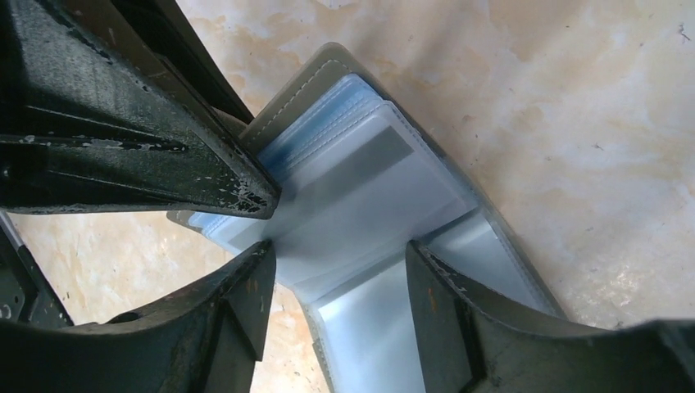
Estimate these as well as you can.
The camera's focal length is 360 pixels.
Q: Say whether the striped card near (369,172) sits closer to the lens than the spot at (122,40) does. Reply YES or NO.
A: NO
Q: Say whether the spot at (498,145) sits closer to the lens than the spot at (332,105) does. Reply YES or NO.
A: NO
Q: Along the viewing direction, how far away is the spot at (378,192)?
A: 12.6 cm
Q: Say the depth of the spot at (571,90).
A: 12.5 cm
